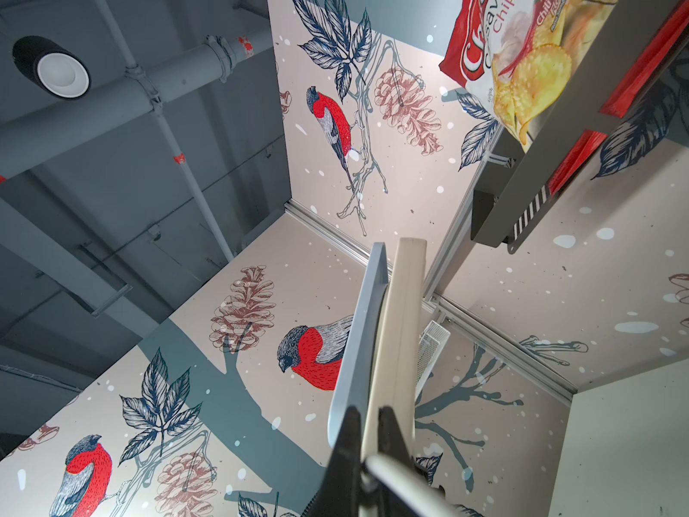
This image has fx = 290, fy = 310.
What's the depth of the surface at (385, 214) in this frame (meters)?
0.744 meters.
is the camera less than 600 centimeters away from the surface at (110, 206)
Yes.
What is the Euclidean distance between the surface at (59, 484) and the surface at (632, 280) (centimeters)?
112.4 centimeters.
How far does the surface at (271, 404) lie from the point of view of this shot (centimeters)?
69.3 centimeters.
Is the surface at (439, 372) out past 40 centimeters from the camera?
Yes.
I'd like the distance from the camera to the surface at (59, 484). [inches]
24.1 inches.
